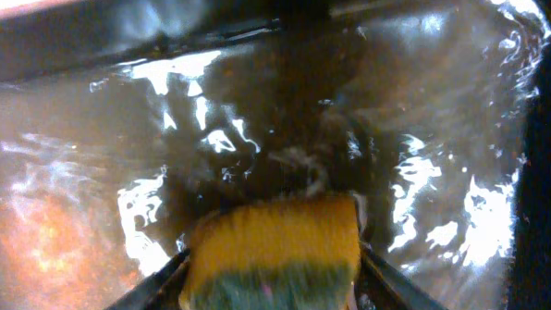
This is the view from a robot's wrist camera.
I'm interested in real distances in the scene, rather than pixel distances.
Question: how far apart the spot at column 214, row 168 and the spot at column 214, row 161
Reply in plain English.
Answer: Going straight from the spot at column 214, row 168 to the spot at column 214, row 161 covers 0.2 cm.

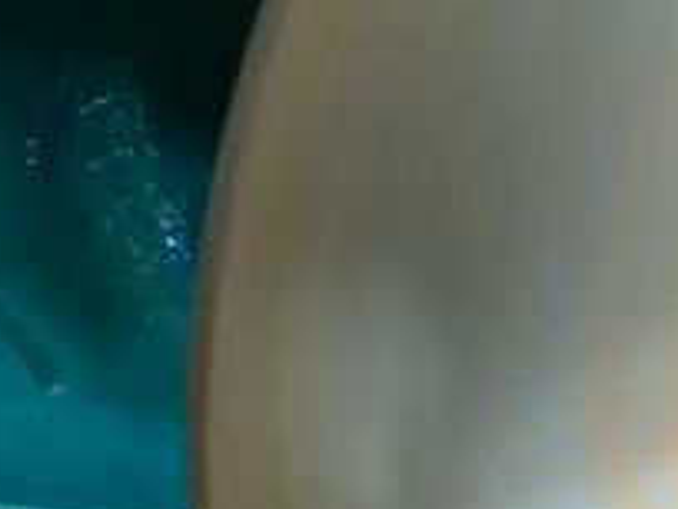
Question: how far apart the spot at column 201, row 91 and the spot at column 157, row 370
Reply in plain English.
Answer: Going straight from the spot at column 201, row 91 to the spot at column 157, row 370 covers 3.0 cm.

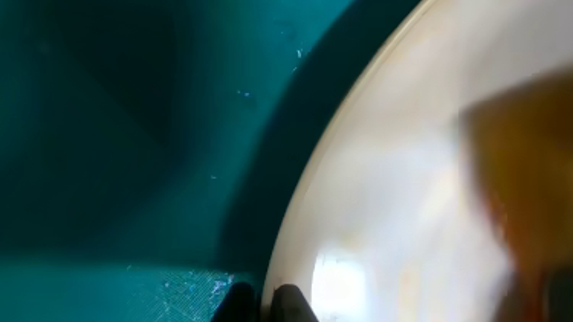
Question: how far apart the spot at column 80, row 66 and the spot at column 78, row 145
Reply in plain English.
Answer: Going straight from the spot at column 80, row 66 to the spot at column 78, row 145 covers 1.5 cm.

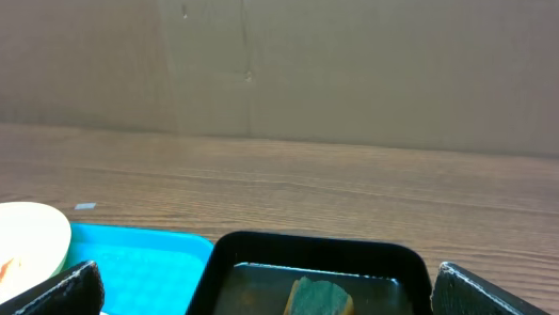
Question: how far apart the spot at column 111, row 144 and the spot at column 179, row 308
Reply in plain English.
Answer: Going straight from the spot at column 111, row 144 to the spot at column 179, row 308 covers 42.4 cm.

